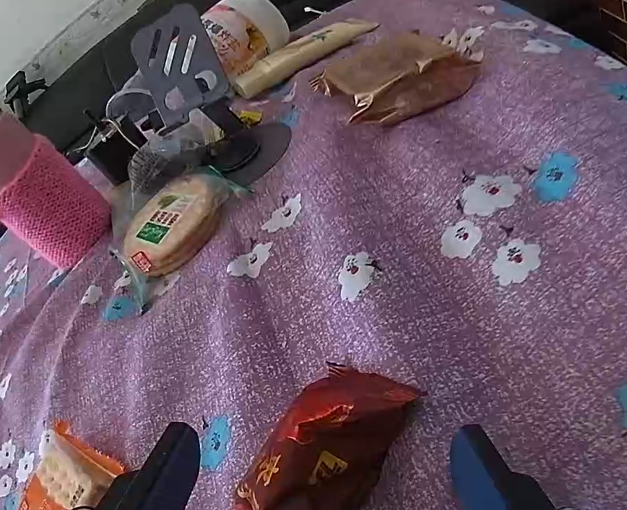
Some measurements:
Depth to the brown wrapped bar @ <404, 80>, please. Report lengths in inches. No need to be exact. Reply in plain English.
The brown wrapped bar @ <404, 80> has a depth from the camera of 9 in.
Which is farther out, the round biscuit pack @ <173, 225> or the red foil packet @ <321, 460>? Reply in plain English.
Comparing how far the round biscuit pack @ <173, 225> and the red foil packet @ <321, 460> are from the camera, the farther is the round biscuit pack.
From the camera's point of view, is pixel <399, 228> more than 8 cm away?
Yes.
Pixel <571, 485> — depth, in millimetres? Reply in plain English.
The camera is separated from pixel <571, 485> by 98 mm.
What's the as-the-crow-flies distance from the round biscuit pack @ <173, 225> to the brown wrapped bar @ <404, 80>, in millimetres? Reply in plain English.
As the crow flies, the round biscuit pack @ <173, 225> to the brown wrapped bar @ <404, 80> is 166 mm.
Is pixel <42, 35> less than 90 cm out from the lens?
No.
